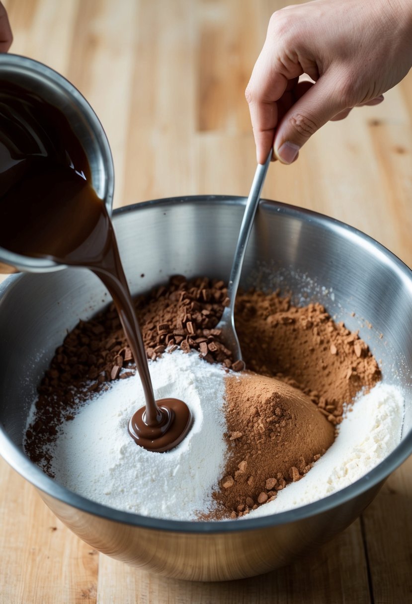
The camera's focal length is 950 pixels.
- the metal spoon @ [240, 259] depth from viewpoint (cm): 66
